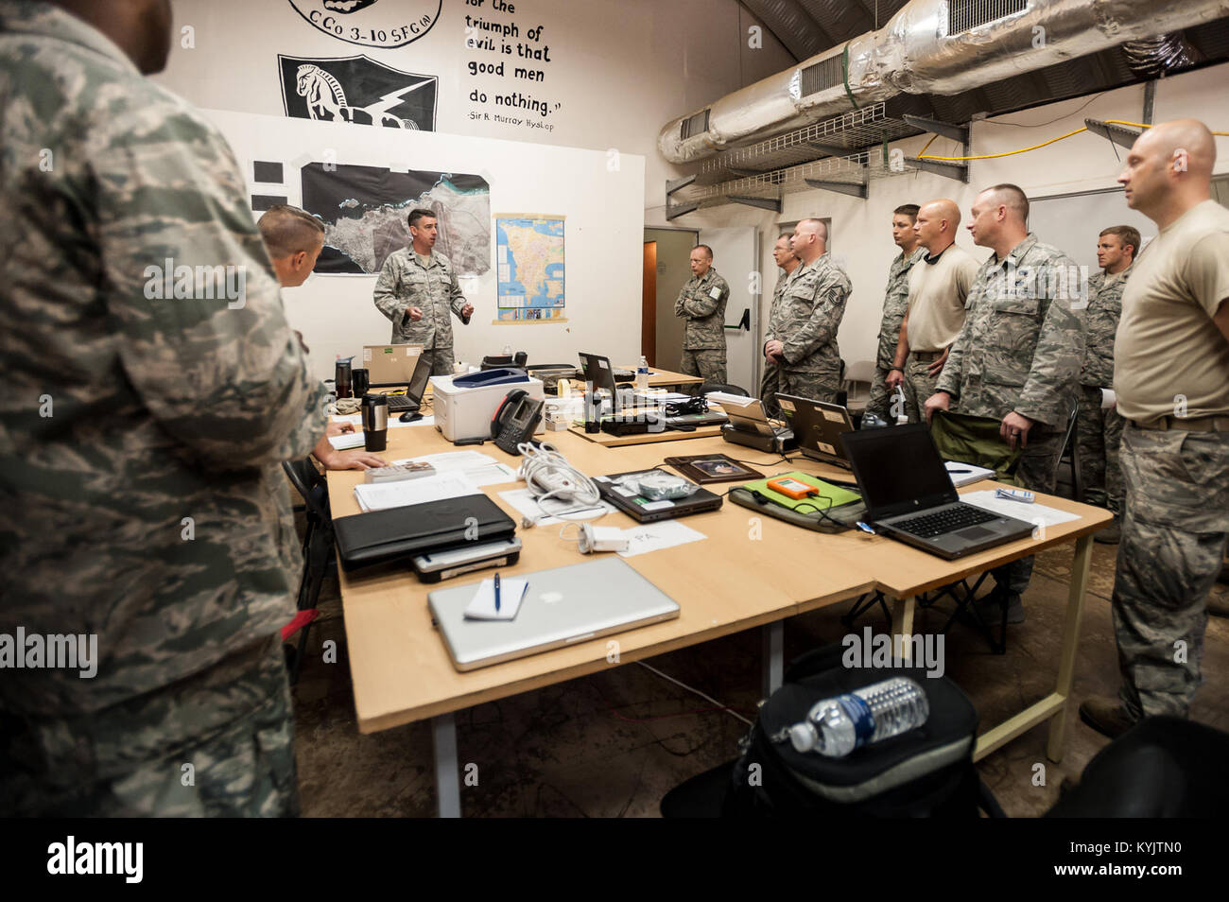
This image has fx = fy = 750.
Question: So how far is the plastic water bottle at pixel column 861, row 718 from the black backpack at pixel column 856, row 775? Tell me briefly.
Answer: About 0.071 metres, straight-line.

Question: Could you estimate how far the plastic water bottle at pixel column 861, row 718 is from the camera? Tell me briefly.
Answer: Depth: 0.922 metres.

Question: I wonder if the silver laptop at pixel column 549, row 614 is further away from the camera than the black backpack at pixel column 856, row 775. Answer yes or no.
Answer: yes

